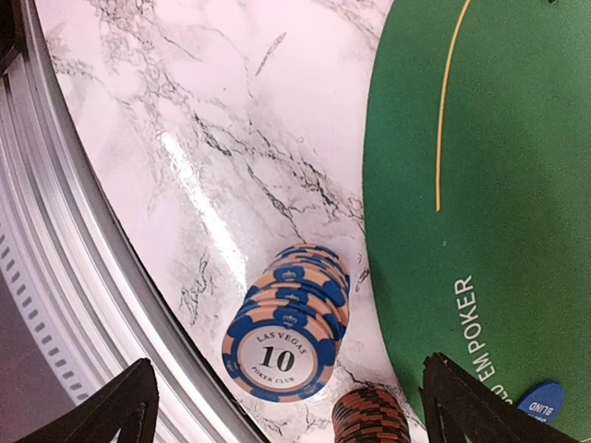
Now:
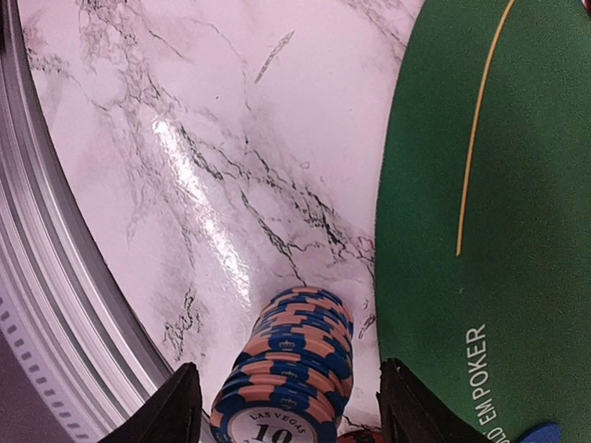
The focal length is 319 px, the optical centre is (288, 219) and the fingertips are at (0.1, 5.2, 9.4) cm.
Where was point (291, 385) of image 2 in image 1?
[293, 306]
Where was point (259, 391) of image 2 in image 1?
[264, 311]
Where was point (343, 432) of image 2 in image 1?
[349, 390]
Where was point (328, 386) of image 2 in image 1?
[325, 309]
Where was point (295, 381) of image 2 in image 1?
[297, 303]
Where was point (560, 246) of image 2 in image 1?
[536, 202]
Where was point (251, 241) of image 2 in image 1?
[257, 206]
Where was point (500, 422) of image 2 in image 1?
[499, 378]
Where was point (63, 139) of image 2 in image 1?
[89, 132]
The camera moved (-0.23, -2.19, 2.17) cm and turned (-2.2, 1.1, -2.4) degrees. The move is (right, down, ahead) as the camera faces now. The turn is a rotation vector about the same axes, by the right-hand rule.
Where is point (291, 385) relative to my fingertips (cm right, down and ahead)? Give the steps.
Match in image 1: (293, 306)
Lens distortion: too large to triangulate
Depth ≈ 7.9 cm
Right of the camera ≈ 0.1 cm
Down from the camera ≈ 4.6 cm
Offset = (right, down, depth) - fingertips = (0.1, 4.6, 7.9) - (0.1, 5.2, 9.4) = (0.0, -0.6, -1.5) cm
If I closed now, would that point be between the fingertips? maybe
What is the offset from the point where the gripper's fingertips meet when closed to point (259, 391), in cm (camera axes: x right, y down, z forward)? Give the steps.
Match in image 1: (264, 311)
Lens distortion: too large to triangulate
Depth ≈ 7.8 cm
Right of the camera ≈ -0.8 cm
Down from the camera ≈ 4.7 cm
Offset = (right, down, depth) - fingertips = (-0.8, 4.7, 7.8) - (0.1, 5.2, 9.4) = (-0.9, -0.5, -1.6) cm
If I closed now, would that point be between the fingertips? maybe
